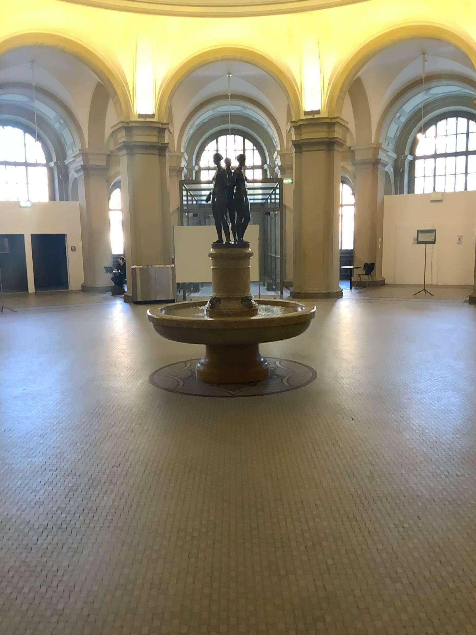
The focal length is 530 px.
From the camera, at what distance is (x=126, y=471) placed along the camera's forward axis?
3.60 metres

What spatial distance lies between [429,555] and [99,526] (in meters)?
1.74

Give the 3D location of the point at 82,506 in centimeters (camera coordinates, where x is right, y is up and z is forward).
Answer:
(-92, -116, 314)

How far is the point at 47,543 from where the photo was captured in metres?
2.76

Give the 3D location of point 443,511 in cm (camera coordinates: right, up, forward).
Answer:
(118, -115, 302)

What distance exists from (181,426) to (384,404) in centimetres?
187

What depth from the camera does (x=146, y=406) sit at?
16.3 ft

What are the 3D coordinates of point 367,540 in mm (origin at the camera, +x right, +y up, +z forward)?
(672, -1191, 2725)

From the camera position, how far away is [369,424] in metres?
4.39

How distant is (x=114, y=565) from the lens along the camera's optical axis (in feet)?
8.38

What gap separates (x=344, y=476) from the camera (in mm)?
3471

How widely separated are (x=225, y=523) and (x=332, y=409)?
2.12 m

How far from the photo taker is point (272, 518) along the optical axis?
2955 millimetres

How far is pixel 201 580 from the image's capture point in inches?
95.5

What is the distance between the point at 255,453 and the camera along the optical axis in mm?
3865

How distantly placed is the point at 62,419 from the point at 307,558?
2.80m
